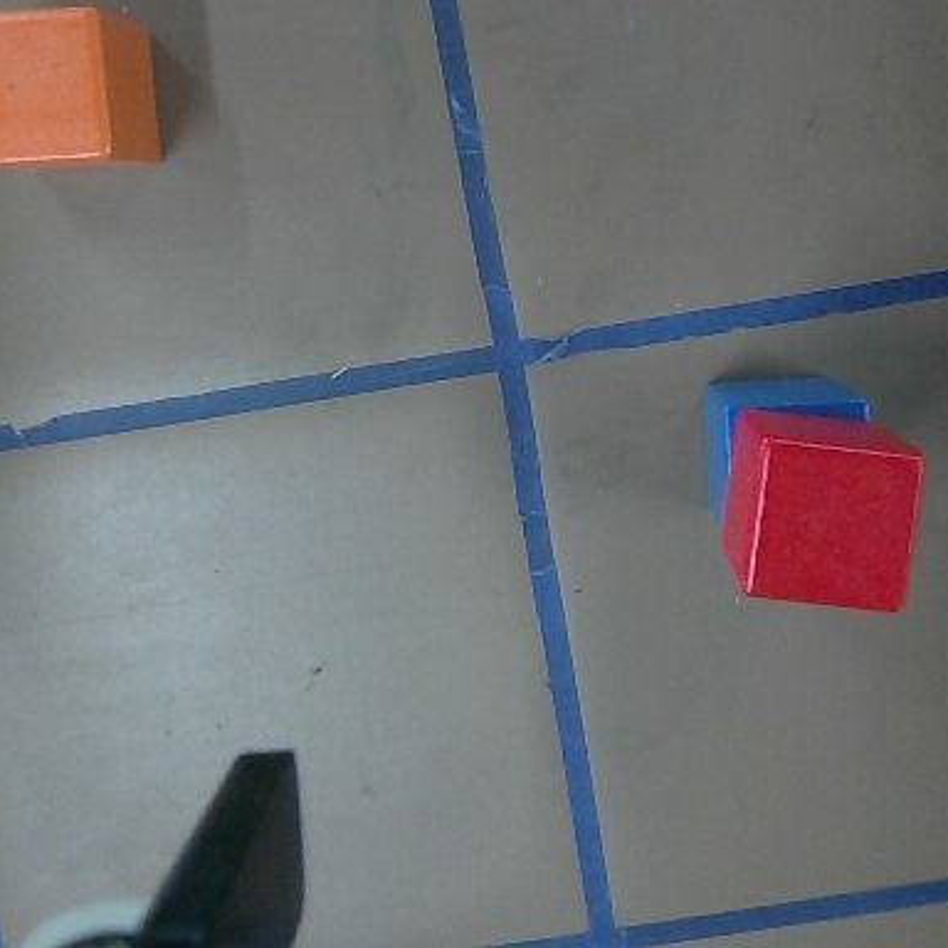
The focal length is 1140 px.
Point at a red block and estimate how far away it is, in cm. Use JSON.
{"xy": [828, 492], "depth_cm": 33.7}
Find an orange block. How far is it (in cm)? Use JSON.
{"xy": [53, 82], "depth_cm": 37.0}
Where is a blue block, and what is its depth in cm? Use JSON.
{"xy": [823, 398], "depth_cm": 39.1}
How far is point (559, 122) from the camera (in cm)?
42.0
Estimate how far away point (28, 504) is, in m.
0.44
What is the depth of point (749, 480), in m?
0.35
